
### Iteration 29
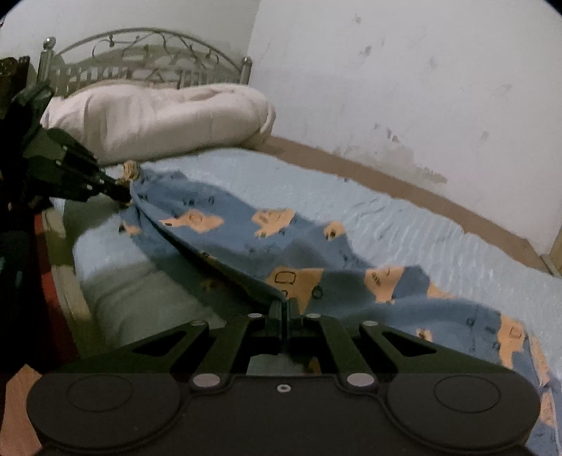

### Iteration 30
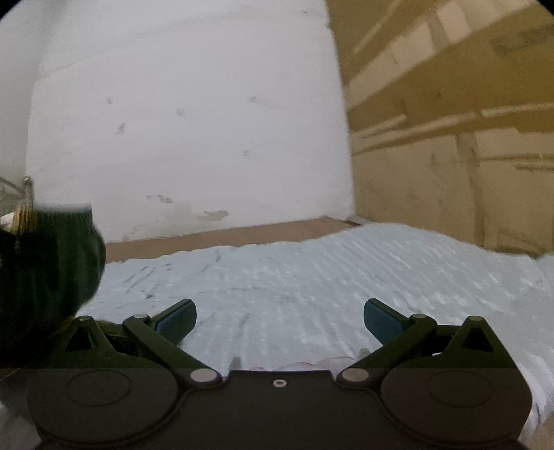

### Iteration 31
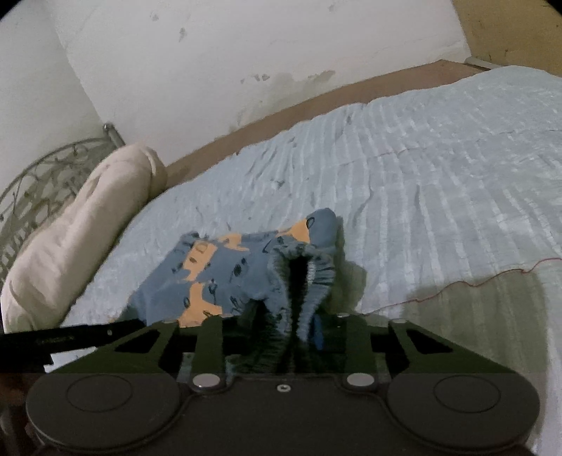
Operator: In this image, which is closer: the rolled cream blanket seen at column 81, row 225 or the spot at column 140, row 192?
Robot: The rolled cream blanket seen at column 81, row 225
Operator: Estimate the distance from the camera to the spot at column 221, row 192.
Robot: 47.4 cm
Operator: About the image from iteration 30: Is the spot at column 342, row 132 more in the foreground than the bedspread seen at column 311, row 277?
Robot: Nope
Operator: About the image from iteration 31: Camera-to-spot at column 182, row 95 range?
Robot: 128.9 cm
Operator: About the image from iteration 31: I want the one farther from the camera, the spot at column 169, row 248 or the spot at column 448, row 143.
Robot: The spot at column 169, row 248
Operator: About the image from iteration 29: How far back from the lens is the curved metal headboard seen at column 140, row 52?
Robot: 102.4 cm
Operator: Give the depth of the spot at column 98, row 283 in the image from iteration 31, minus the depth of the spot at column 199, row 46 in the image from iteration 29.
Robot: -80.3 cm
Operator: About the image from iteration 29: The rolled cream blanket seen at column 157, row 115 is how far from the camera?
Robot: 53.5 cm
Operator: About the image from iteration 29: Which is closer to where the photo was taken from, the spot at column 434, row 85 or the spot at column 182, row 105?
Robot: The spot at column 182, row 105
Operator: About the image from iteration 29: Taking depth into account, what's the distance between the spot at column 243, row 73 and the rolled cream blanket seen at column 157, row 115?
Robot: 144.8 cm
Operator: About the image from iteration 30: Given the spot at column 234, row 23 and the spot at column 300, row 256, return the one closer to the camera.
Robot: The spot at column 300, row 256
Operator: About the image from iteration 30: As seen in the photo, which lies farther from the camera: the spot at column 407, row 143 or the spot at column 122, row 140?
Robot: The spot at column 122, row 140
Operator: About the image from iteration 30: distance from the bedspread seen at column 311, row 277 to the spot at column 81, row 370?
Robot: 37.2 cm
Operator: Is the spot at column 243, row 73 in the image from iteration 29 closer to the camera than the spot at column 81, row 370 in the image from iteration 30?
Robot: Nope
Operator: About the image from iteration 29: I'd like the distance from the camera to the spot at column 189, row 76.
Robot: 135.2 cm
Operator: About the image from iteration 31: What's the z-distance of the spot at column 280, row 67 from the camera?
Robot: 110.5 cm
